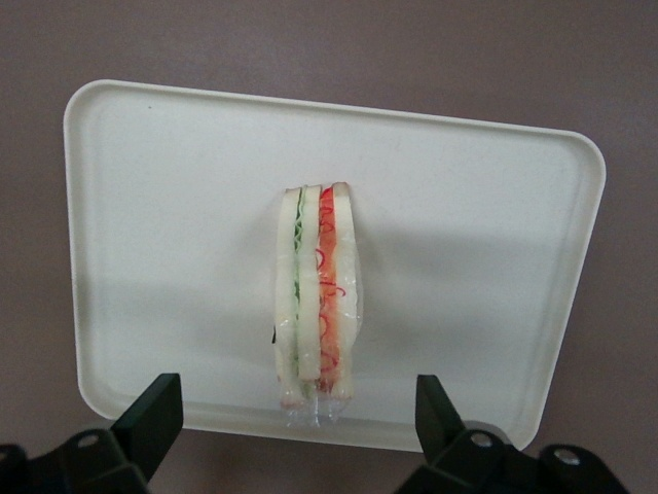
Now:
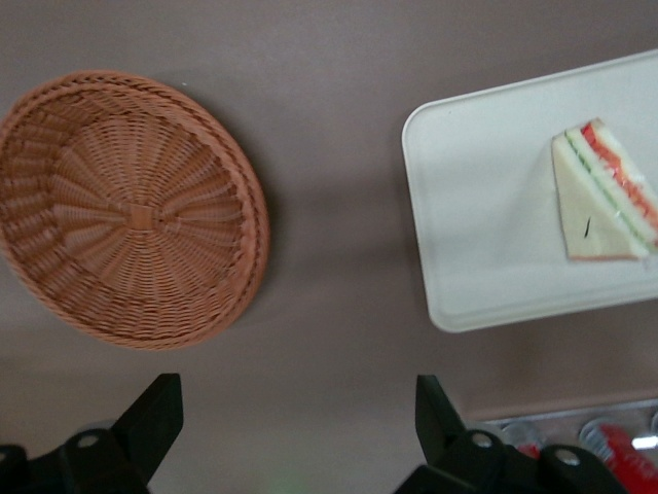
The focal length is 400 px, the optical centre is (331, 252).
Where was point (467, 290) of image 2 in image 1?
[144, 367]
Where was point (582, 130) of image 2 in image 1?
[322, 192]
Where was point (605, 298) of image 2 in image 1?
[327, 434]
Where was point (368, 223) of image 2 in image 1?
[14, 229]
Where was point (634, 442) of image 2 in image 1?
out of view
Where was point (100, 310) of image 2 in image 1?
out of view
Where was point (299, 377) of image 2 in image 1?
out of view
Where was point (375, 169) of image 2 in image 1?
[34, 153]
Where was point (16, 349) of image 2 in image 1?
out of view
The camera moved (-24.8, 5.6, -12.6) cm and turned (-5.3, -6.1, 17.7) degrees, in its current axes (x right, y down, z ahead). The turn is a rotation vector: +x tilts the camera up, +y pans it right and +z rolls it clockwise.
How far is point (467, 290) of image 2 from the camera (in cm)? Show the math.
Match in image 1: (144, 367)
Lens distortion: small
Corrected for the turn = (144, 367) rotated by (5.3, 6.1, -17.7) degrees = (232, 366)
Shift in x = 232 - 467 = -235 px
Pixels from centre = 232 - 331 = -99 px
Depth = (focal length × move right - pixels from centre × move ahead) / shift = (400 × (-24.8) - (-99) × (-12.6)) / (-235) = (-9920 - 1247.4) / (-235) = -11167.4 / (-235) = 47.5 cm
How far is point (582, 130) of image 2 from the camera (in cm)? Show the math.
Match in image 1: (322, 192)
Lens distortion: small
Corrected for the turn = (322, 192) rotated by (5.3, 6.1, -17.7) degrees = (340, 153)
Shift in x = 340 - 582 = -242 px
Pixels from centre = 340 - 331 = 9 px
Depth = (focal length × move right - pixels from centre × move ahead) / shift = (400 × (-24.8) - 9 × (-12.6)) / (-242) = (-9920 - (-113.4)) / (-242) = -9806.6 / (-242) = 40.5 cm
